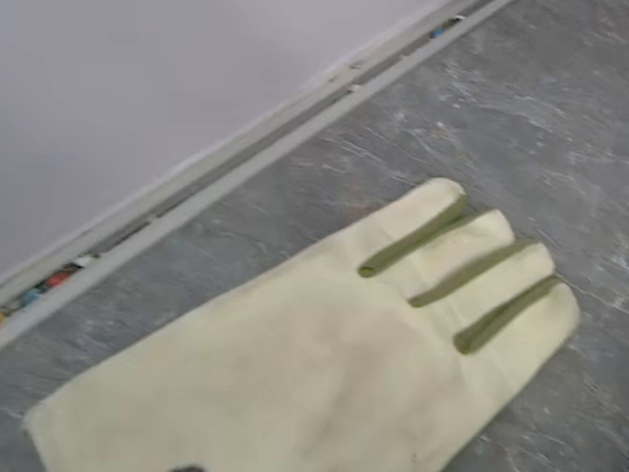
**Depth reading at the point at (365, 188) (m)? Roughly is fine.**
0.43 meters

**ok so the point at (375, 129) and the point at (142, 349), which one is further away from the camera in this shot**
The point at (375, 129)

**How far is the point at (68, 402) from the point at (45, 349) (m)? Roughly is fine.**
0.03 meters

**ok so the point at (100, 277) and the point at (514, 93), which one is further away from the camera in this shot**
The point at (514, 93)

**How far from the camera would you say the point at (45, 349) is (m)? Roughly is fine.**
0.37 meters

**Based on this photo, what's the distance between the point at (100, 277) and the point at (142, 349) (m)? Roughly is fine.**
0.05 meters

